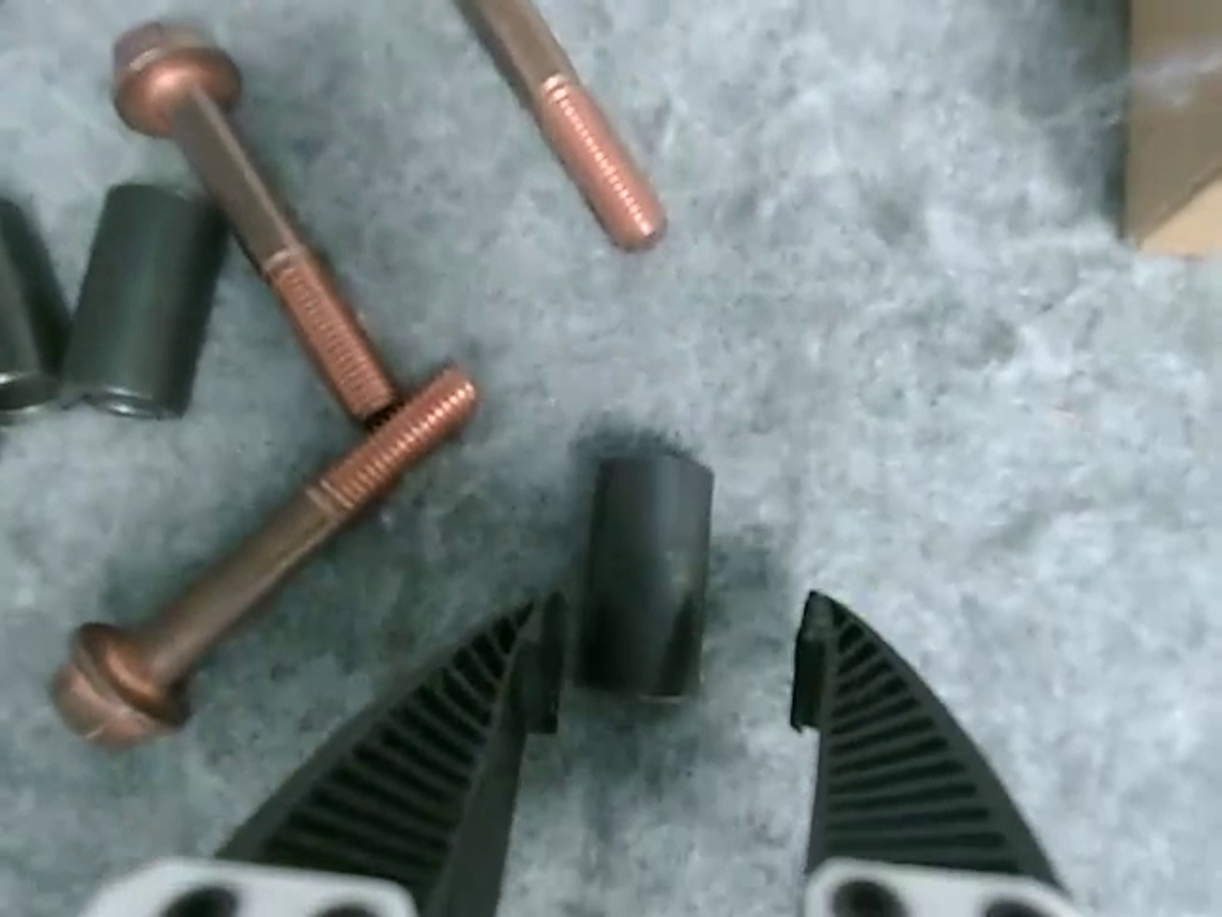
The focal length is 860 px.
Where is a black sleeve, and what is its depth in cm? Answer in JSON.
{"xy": [644, 570], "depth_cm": 12.1}
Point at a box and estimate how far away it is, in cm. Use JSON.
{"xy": [1175, 115], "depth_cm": 12.8}
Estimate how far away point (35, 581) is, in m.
0.137
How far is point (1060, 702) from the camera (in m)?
0.128
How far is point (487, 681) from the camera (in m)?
0.106
